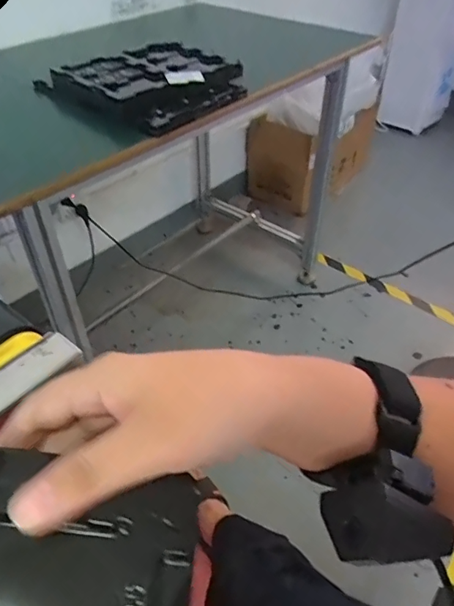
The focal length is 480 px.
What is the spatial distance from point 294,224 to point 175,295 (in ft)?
2.18

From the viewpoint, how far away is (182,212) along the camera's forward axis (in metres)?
1.75

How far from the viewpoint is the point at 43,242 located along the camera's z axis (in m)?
0.71

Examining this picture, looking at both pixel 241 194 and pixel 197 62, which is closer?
pixel 197 62

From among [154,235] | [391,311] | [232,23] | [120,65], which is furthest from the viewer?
[154,235]

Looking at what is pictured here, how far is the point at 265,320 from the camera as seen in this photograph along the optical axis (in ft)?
4.99

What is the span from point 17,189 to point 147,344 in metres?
0.59

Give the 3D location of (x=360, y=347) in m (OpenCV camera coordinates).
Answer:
(0.402, 0.135, 1.436)

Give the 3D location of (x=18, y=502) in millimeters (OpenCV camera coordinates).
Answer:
(-78, 75, 178)

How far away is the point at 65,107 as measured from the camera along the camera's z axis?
0.86 m

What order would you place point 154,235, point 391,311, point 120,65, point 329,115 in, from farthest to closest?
1. point 154,235
2. point 391,311
3. point 329,115
4. point 120,65

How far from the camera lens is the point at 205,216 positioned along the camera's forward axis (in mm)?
1813

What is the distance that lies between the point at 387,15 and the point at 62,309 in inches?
75.46

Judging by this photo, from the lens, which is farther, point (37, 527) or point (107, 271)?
point (107, 271)

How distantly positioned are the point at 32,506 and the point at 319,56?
1296 mm

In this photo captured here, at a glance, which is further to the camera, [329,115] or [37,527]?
[329,115]

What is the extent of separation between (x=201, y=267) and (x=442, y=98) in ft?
4.71

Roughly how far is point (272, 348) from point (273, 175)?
0.70 m

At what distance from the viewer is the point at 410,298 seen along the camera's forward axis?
154.1 cm

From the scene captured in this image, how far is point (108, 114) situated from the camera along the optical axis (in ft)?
2.63

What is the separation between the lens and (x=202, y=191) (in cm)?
169.5

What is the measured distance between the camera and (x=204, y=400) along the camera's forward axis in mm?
202

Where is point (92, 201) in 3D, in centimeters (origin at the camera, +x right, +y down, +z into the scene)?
(-39.4, -29.7, 139.9)
